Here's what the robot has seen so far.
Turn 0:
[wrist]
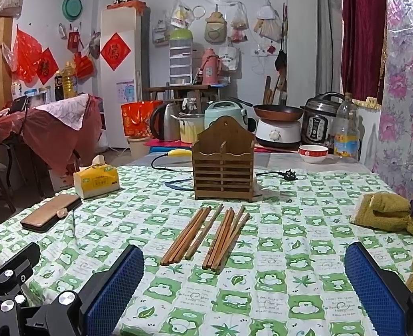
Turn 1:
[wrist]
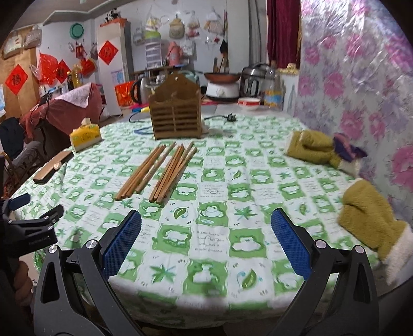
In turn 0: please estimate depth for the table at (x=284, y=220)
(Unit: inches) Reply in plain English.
Looks like 18 inches.

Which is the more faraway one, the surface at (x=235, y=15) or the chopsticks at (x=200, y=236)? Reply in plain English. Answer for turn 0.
The surface at (x=235, y=15) is the more distant one.

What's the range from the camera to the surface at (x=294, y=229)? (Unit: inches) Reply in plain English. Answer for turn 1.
About 3 inches from the camera.

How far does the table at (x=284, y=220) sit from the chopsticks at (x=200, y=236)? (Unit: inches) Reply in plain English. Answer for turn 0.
The distance is about 7 inches.

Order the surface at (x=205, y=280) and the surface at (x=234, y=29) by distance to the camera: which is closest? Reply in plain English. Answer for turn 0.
The surface at (x=205, y=280), by the look of it.

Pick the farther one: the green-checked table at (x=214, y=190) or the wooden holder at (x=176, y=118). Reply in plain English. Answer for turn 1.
The wooden holder, I'd say.

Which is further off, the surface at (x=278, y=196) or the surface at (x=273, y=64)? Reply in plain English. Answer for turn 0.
The surface at (x=273, y=64) is further away.

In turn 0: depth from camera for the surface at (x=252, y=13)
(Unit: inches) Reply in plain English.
Depth: 90 inches.

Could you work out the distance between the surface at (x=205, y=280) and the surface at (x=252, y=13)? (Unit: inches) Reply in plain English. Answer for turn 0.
Around 108 inches.

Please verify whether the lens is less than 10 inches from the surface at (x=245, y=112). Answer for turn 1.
No.

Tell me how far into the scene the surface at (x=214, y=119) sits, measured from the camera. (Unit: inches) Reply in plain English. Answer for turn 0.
It's about 46 inches away.

